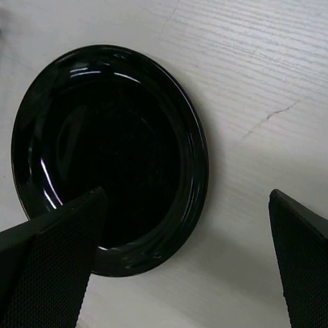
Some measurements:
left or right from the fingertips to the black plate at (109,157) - left
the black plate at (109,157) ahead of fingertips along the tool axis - 58 mm
